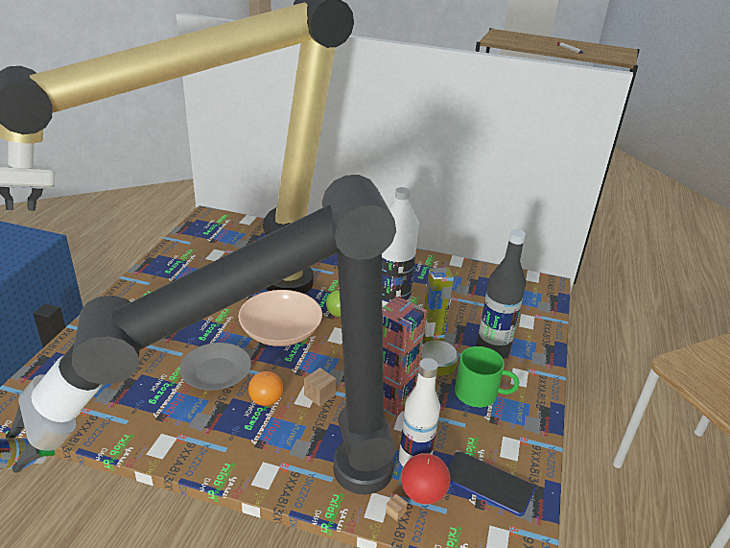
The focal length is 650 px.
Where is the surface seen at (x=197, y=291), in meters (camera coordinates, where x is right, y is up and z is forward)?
(-0.216, -0.022, 0.835)

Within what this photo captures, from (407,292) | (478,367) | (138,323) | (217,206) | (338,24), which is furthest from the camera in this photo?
(217,206)

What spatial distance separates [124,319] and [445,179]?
1025mm

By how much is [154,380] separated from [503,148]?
0.963 meters

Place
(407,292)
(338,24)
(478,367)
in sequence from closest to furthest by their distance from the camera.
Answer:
(338,24) → (478,367) → (407,292)

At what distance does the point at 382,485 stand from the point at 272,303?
1.811 feet

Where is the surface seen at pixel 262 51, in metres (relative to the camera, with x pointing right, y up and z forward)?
(-0.200, 0.434, 1.264)

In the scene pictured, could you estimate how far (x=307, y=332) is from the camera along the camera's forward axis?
1454 mm

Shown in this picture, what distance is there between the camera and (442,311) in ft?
4.574

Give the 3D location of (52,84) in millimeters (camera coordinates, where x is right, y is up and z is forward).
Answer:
(-552, 334, 1144)

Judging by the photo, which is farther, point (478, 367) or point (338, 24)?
point (478, 367)

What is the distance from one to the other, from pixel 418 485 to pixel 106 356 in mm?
541

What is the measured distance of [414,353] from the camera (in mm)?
1226

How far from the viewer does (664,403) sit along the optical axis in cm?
244.5

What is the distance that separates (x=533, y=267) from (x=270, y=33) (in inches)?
36.02

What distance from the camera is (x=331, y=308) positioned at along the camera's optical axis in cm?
149.9

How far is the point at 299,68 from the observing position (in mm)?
1334

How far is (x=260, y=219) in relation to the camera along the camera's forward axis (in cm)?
188.8

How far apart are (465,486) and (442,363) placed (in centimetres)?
28.9

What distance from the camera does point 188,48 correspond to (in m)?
1.203

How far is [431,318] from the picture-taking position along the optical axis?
139.9 centimetres
